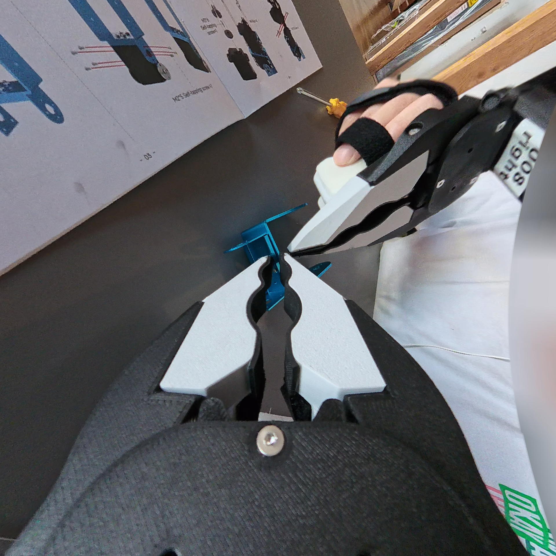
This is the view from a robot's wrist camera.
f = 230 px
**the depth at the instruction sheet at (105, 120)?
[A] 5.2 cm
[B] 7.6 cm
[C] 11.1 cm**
[C] 11.1 cm

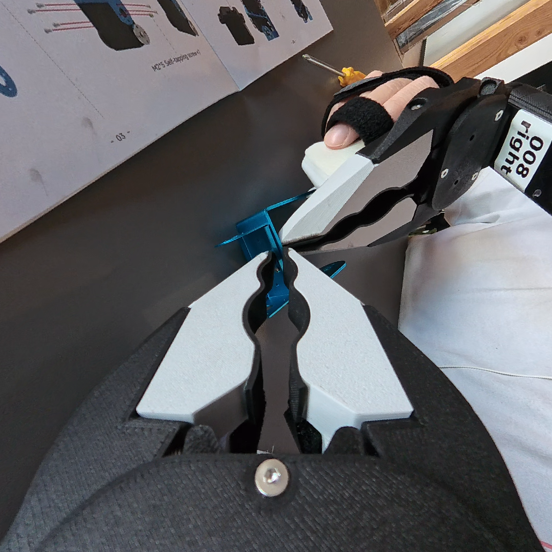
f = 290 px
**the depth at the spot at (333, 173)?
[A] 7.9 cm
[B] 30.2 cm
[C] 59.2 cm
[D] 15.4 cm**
[D] 15.4 cm

